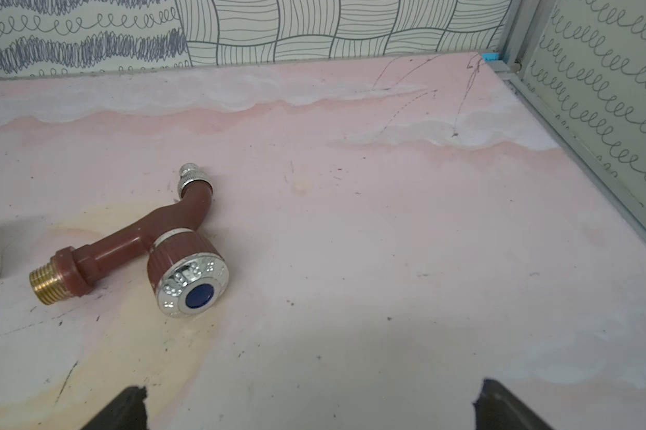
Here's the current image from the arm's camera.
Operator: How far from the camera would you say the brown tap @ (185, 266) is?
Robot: 174 mm
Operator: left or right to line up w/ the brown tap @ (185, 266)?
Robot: left
